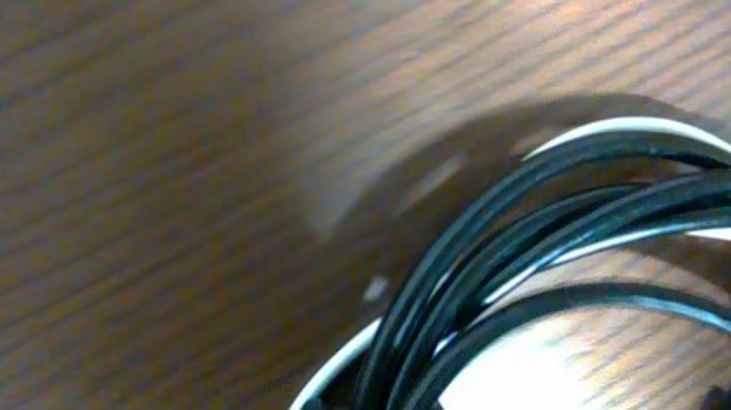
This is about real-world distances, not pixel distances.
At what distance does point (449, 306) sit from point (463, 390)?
21 mm

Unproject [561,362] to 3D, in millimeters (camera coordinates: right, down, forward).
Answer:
(36, 29, 103)

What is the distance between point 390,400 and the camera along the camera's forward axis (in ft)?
0.278

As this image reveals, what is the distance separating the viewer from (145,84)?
82mm

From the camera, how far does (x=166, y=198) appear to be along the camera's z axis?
8.4 cm

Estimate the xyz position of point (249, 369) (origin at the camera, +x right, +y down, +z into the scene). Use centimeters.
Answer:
(-1.9, 2.7, 9.0)

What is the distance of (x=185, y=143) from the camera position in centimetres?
8.4

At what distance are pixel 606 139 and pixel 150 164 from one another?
73 millimetres

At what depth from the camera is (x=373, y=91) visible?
0.090 metres

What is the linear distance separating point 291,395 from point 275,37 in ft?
0.187

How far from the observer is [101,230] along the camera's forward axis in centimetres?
8.2

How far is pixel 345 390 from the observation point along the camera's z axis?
9.2 cm

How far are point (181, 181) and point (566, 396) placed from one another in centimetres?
7.9

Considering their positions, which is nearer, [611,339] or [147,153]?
[147,153]

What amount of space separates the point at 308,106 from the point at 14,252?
0.047 meters

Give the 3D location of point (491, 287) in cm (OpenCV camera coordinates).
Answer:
(2.0, 1.3, 8.9)

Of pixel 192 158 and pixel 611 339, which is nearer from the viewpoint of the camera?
pixel 192 158

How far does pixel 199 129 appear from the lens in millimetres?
84

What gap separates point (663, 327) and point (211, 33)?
97 millimetres

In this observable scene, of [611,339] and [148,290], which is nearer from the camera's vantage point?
[148,290]

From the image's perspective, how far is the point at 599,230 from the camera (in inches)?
3.54
